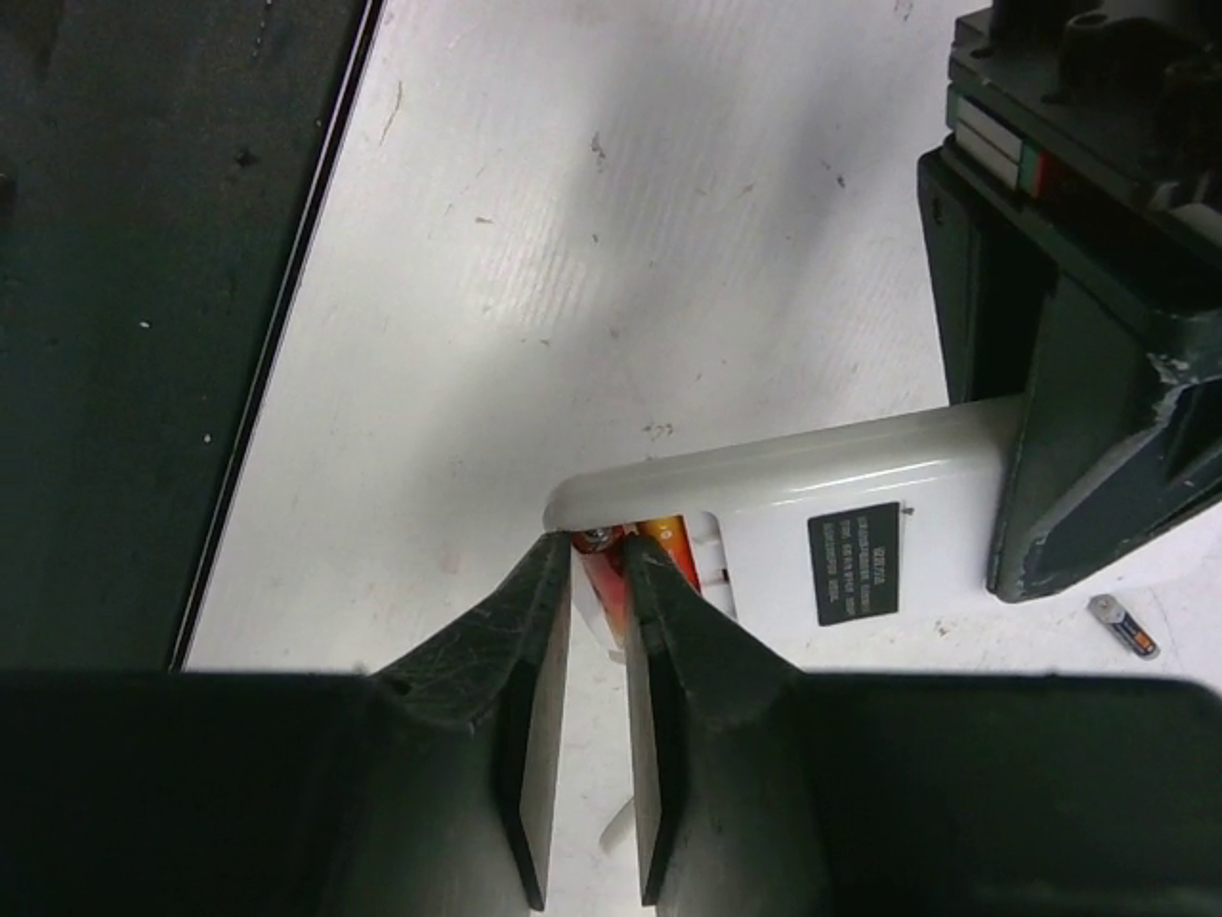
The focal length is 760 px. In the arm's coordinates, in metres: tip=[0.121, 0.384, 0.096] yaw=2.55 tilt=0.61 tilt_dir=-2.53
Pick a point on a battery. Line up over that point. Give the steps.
Battery: pixel (610, 541)
Where the gripper would land: (592, 550)
Offset right in the image ~ 0.002 m
Offset up in the image ~ 0.004 m
Image right, in the arm's axes = (cos(yaw), sin(yaw)) = (cos(2.55), sin(2.55)) = (-0.830, 0.558)
Image up, in the arm's axes = (-sin(yaw), cos(yaw)) = (-0.558, -0.830)
Move = offset right * image right + offset up * image up = 0.002 * (-0.830, 0.558) + 0.004 * (-0.558, -0.830) = (-0.004, -0.002) m
Goal = tip + move = (0.121, 0.384) + (-0.004, -0.002) = (0.117, 0.382) m
Length of the move = sqrt((-0.004)**2 + (-0.002)**2) = 0.004 m
Already lined up (within 0.02 m)? 0.004 < 0.02, so yes
